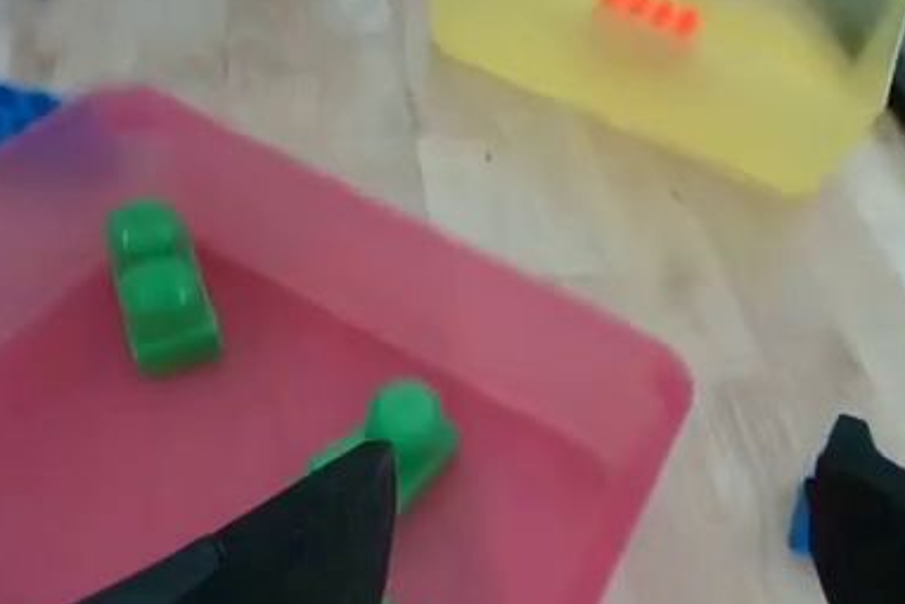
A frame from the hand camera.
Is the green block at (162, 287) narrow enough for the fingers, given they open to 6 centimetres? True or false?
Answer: True
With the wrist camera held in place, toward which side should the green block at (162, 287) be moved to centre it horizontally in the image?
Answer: Right
